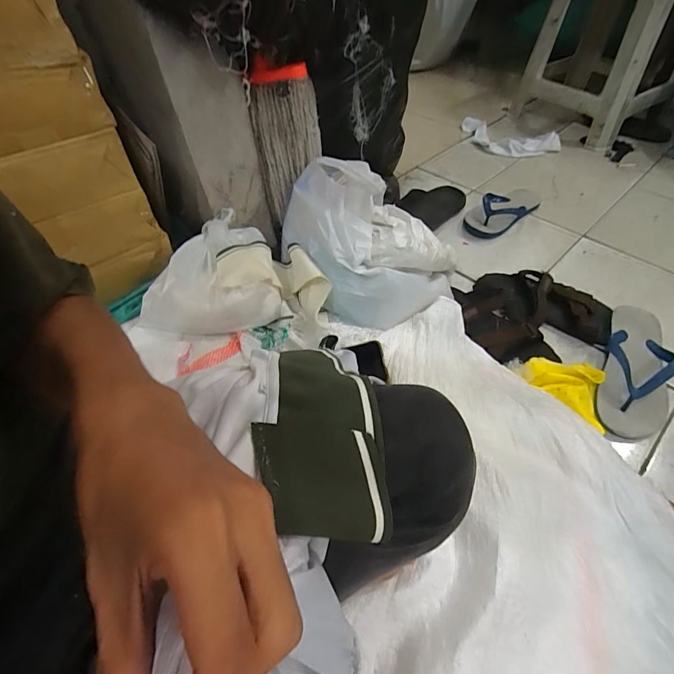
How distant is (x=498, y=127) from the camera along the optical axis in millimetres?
1297

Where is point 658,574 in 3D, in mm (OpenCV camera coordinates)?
(337, 248, 391)

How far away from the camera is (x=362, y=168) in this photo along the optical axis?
0.671 meters

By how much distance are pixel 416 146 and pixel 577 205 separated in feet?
1.821

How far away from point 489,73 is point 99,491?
1.737 metres

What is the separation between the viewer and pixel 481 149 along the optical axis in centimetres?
112.0

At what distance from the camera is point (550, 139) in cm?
108.1

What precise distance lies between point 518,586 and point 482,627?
2.14 inches

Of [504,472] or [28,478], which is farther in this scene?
[504,472]

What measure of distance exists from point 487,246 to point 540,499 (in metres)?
0.579

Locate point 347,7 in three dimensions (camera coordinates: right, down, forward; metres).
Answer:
(0.015, -0.458, 0.520)

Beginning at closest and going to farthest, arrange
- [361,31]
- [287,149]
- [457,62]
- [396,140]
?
[361,31] < [287,149] < [396,140] < [457,62]

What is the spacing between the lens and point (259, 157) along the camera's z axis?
66.1 centimetres

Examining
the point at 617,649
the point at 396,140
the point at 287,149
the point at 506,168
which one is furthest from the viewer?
the point at 506,168

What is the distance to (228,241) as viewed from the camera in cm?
62.0

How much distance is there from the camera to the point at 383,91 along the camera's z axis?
634mm

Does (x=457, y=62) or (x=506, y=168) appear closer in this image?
(x=506, y=168)

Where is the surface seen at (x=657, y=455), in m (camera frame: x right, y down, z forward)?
(0.469, 0.172, 0.544)

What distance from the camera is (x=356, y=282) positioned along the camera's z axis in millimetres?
578

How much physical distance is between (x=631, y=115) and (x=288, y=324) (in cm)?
119.4

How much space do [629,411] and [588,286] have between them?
304 millimetres

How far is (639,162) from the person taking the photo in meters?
1.007
